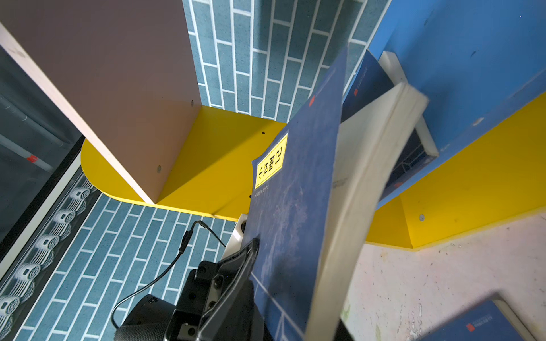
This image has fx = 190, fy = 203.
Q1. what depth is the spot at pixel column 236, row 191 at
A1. 298 millimeters

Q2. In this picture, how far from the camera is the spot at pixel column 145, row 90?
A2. 209 millimeters

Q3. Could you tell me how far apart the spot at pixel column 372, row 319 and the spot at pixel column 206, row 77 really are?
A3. 657 millimeters

